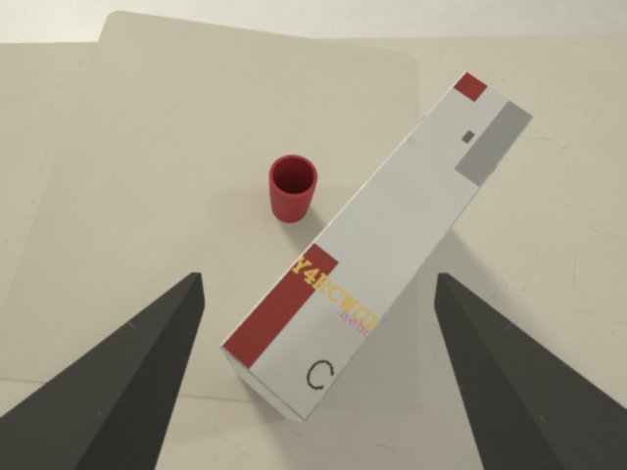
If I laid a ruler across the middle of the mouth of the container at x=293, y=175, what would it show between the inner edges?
26 millimetres
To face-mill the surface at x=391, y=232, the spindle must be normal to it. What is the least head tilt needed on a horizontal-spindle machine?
90°
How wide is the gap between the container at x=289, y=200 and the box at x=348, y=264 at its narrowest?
34 millimetres
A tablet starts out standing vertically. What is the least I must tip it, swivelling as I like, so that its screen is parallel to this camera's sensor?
67°
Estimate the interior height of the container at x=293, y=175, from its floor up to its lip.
42 millimetres
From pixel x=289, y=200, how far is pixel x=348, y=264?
106 millimetres
